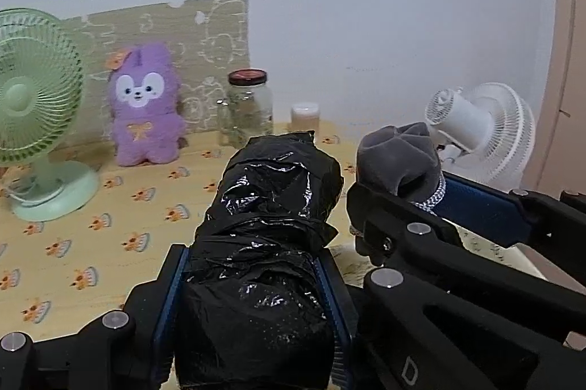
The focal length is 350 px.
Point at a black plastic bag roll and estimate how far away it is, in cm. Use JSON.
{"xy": [254, 347], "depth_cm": 7.4}
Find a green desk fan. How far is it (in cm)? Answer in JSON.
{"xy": [11, 78], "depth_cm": 35.3}
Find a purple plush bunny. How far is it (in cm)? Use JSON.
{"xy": [144, 88], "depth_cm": 59.3}
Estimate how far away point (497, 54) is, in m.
0.81
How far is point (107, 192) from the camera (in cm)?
55.1
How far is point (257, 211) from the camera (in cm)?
11.0
